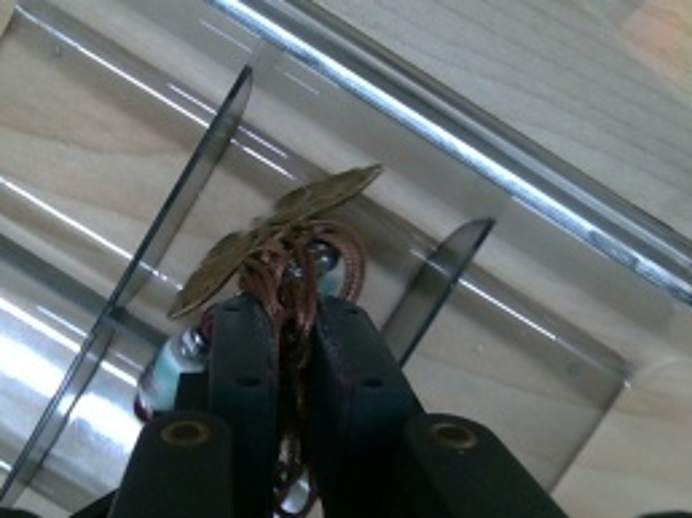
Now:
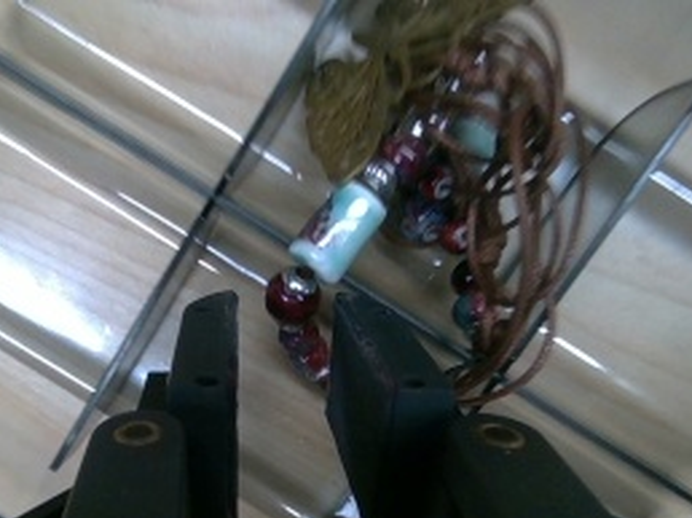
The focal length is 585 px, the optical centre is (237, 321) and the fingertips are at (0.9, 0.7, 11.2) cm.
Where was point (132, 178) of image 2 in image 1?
[43, 289]
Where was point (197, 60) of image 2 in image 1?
[99, 189]
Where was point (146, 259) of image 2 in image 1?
[55, 356]
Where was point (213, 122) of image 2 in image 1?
[109, 245]
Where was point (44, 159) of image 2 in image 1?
out of view
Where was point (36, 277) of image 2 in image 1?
out of view
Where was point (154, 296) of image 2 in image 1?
[64, 385]
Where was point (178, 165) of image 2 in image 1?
[80, 280]
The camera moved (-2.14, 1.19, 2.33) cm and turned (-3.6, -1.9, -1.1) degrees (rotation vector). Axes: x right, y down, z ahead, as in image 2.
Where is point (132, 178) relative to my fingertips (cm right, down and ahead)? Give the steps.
Same point in image 1: (43, 289)
Lens distortion: small
Without the rotation = (43, 289) rotated by (3.6, 1.9, 1.1) degrees = (64, 249)
Shift in y = 249 - 178 = 71 px
Pixels from centre = 249 - 321 = -72 px
Depth = (focal length × move down - pixels from centre × move ahead) / shift = (585 × 1.19 - (-72) × 2.33) / 71 = (696.15 - (-167.76)) / 71 = 863.91 / 71 = 12.2 cm
Right of the camera = (x - centre x) × depth / focal length = (132 - 237) × 12.2 / 585 = -2.2 cm
Down from the camera = (y - centre y) × depth / focal length = (178 - 321) × 12.2 / 585 = -3.0 cm
Offset = (right, down, depth) - fingertips = (-2.2, -3.0, 12.2) - (0.9, 0.7, 11.2) = (-3.1, -3.7, 1.0) cm
Would the fingertips close on that exact spot? no
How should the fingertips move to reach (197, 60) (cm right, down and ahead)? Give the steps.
Same point in image 1: (99, 189)
Lens distortion: small
Without the rotation = (99, 189) rotated by (3.6, 1.9, 1.1) degrees = (120, 148)
Shift in y = 148 - 60 = 88 px
Pixels from centre = 148 - 321 = -173 px
Depth = (focal length × move down - pixels from centre × move ahead) / shift = (585 × 1.19 - (-173) × 2.33) / 88 = (696.15 - (-403.09)) / 88 = 1099.24 / 88 = 12.5 cm
Right of the camera = (x - centre x) × depth / focal length = (197 - 237) × 12.5 / 585 = -0.9 cm
Down from the camera = (y - centre y) × depth / focal length = (60 - 321) × 12.5 / 585 = -5.6 cm
Offset = (right, down, depth) - fingertips = (-0.9, -5.6, 12.5) - (0.9, 0.7, 11.2) = (-1.8, -6.3, 1.3) cm
Would the fingertips close on that exact spot? no
